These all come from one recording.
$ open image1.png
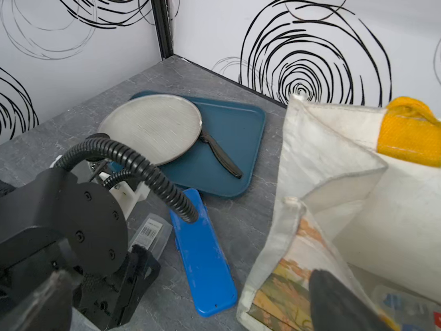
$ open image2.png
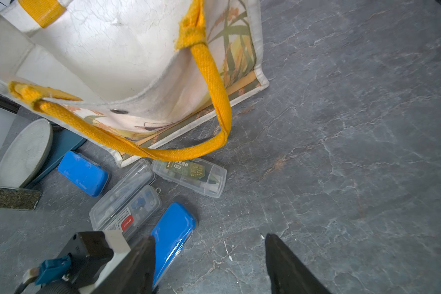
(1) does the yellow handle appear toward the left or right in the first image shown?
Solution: Right.
